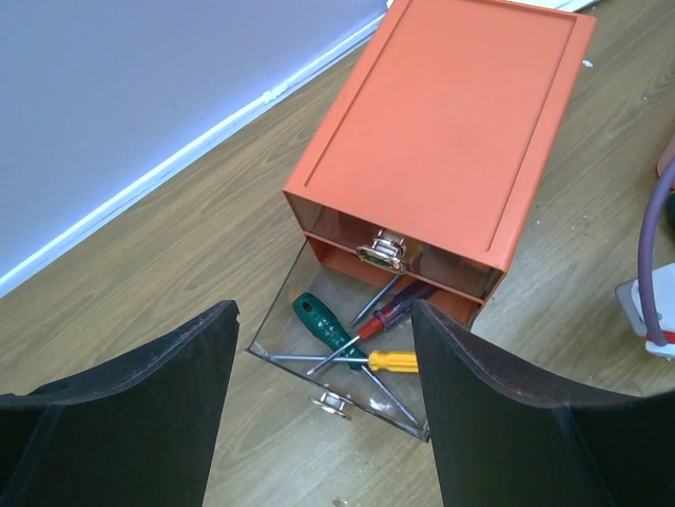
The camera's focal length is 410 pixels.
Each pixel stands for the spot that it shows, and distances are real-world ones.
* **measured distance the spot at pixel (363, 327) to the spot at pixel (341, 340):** 2cm.
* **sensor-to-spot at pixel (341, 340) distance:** 37cm.
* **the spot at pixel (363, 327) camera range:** 37cm.
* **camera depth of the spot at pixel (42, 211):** 46cm.
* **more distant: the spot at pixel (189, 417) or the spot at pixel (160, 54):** The spot at pixel (160, 54).
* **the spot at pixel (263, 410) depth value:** 38cm.
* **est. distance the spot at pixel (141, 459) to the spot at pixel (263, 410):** 32cm.
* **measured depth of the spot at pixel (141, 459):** 8cm.
